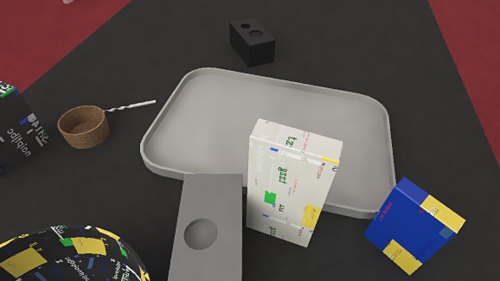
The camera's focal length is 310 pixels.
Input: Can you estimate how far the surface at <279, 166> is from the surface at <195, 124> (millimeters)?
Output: 197
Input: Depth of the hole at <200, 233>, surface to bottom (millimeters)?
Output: 6
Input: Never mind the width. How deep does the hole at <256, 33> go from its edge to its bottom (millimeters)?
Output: 3
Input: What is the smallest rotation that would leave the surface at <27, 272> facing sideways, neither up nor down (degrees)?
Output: 17
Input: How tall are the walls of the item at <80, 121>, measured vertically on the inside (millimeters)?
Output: 22
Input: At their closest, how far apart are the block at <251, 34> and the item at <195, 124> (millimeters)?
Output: 33
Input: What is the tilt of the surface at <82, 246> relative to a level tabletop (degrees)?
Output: 80
